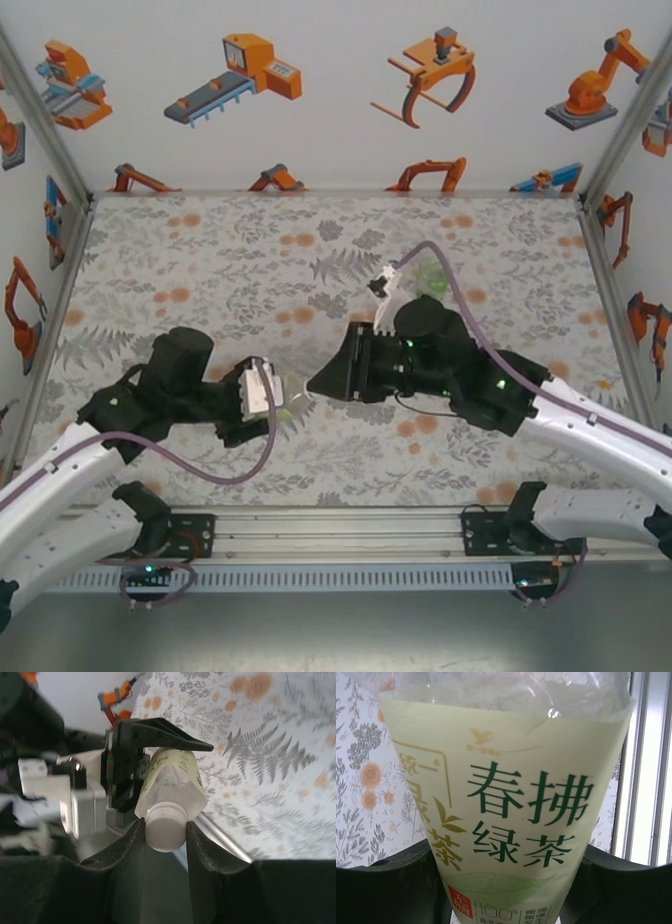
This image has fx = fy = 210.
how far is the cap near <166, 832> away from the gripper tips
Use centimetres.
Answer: 1.0 cm
